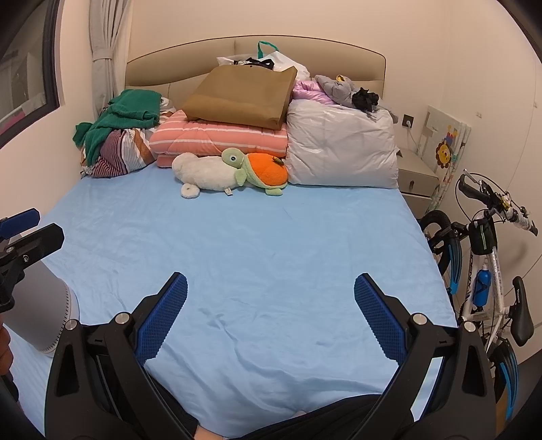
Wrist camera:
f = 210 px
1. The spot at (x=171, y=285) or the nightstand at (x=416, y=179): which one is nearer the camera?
the spot at (x=171, y=285)
